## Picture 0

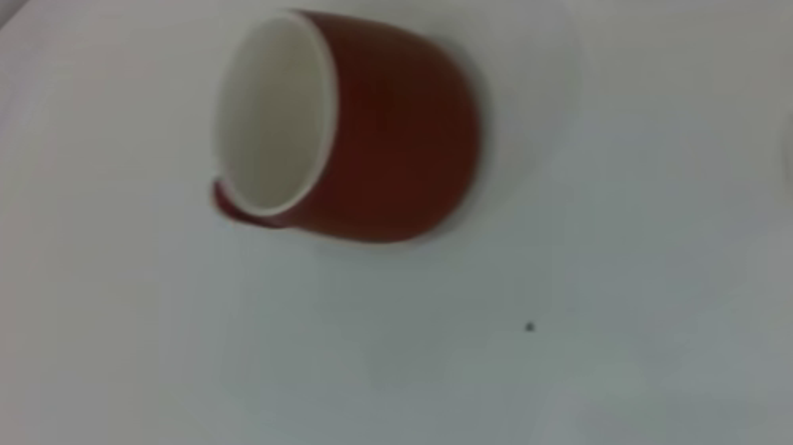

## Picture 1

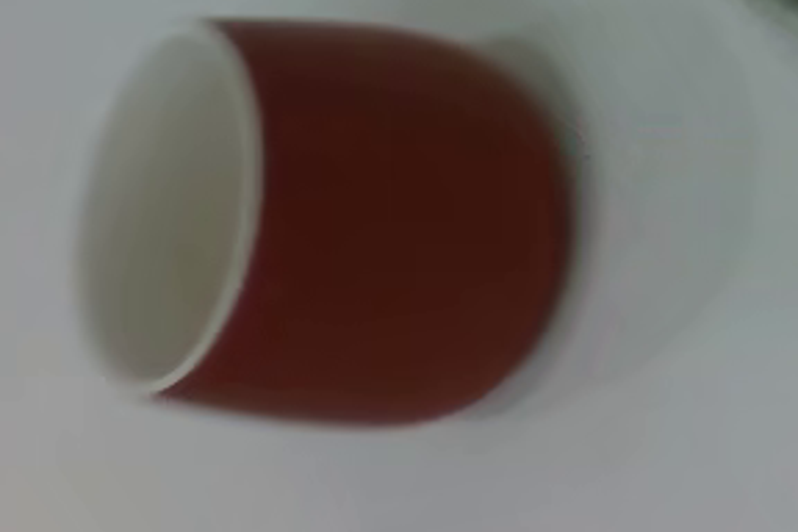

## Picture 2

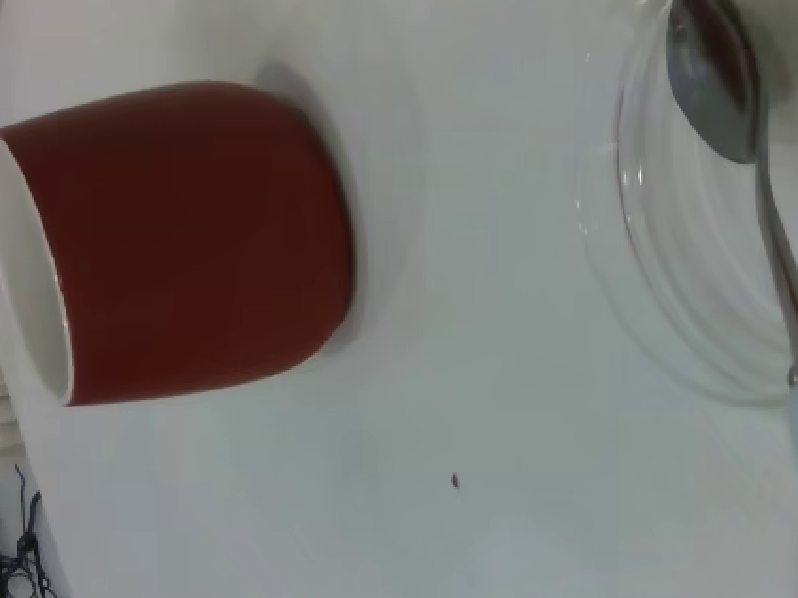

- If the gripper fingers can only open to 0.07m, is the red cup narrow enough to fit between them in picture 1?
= no
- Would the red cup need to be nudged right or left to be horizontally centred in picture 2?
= right
